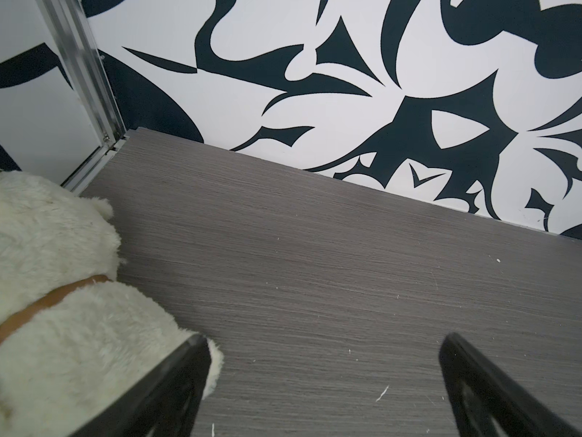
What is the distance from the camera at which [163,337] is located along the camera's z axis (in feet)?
0.770

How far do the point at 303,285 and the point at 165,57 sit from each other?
1.273 feet

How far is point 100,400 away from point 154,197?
10.33 inches

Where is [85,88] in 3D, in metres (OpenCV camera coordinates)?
(-0.315, -0.189, 0.414)

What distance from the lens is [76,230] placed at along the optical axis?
0.255m

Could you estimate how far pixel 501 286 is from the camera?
16.25 inches

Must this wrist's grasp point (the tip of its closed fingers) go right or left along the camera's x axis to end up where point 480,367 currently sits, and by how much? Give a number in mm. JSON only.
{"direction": "right", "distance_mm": 48}

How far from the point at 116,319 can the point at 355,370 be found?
253 millimetres

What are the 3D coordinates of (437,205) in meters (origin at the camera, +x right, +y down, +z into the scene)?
(0.331, -0.027, 0.510)

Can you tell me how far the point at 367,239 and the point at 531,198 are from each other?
424 millimetres

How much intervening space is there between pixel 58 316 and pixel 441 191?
60.9 centimetres

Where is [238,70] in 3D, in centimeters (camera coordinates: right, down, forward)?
(-8.1, -22.0, 39.3)

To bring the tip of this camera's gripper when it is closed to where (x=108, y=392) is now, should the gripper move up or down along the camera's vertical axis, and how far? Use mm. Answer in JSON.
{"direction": "down", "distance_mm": 65}

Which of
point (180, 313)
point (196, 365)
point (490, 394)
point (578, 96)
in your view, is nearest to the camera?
point (490, 394)

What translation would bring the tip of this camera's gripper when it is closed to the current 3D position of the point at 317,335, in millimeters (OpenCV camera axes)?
(25, 92, 218)

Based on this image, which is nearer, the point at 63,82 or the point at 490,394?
the point at 490,394

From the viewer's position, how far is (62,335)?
194mm

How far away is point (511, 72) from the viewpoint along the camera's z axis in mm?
333

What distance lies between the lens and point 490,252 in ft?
1.504

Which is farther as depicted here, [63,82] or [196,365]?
[63,82]

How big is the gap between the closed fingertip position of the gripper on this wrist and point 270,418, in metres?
0.223

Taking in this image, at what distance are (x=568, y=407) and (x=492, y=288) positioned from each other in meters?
0.168

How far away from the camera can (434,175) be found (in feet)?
1.595

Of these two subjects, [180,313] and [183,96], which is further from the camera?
[183,96]

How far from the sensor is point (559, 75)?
32.3 centimetres

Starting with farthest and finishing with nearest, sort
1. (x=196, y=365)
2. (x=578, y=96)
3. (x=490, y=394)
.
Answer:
1. (x=578, y=96)
2. (x=196, y=365)
3. (x=490, y=394)

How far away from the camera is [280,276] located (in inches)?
13.85
